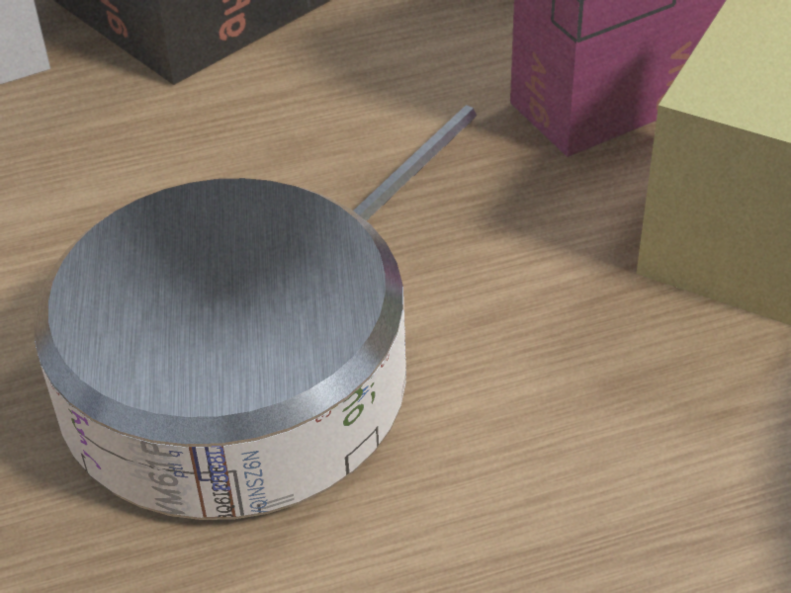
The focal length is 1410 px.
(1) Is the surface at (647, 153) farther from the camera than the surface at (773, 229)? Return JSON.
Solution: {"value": true}
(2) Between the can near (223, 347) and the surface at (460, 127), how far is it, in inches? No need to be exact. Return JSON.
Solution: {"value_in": 5}
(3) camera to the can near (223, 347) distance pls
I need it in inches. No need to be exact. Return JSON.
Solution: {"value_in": 12}
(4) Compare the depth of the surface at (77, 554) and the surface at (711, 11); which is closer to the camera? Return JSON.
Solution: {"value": "surface at (77, 554)"}
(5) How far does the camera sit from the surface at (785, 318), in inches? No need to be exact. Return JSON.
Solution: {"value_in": 14}
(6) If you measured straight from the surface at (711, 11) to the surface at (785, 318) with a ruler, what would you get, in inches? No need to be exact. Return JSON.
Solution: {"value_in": 4}
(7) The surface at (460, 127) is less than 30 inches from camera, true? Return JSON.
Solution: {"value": true}
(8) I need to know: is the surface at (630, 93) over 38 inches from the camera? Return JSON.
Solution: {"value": false}
